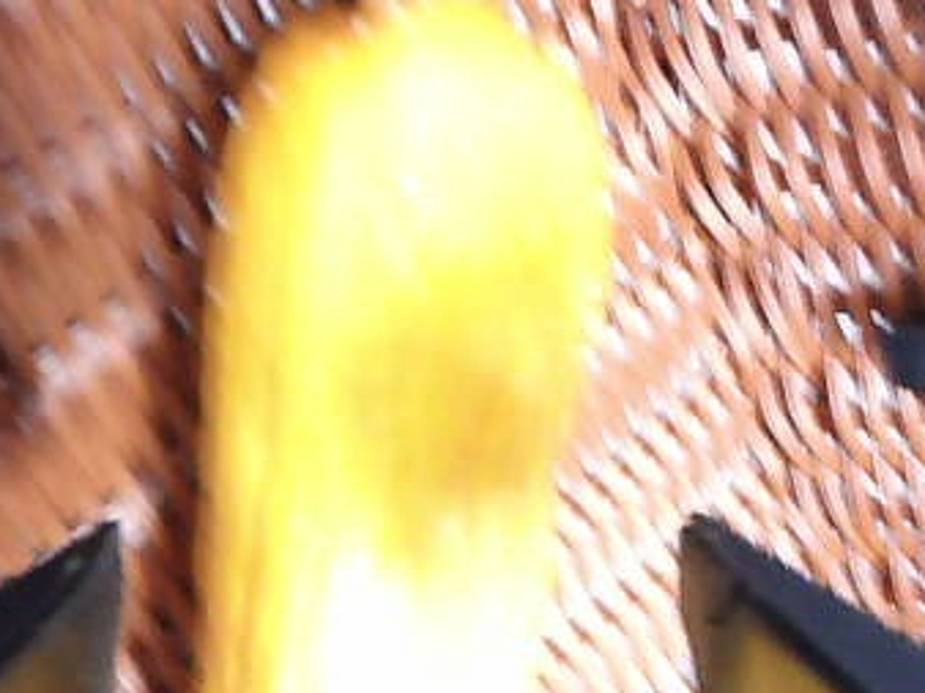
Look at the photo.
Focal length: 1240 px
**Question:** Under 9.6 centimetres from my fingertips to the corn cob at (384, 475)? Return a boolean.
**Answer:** True

